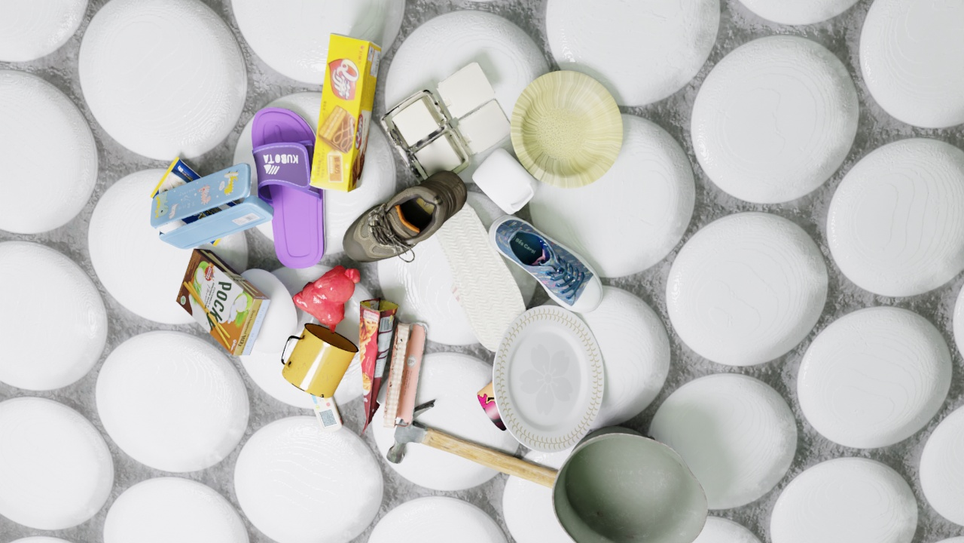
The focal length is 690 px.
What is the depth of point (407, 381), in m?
1.164
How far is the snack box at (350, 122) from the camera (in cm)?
108.1
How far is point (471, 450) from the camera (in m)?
1.236
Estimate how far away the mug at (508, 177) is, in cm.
110.1
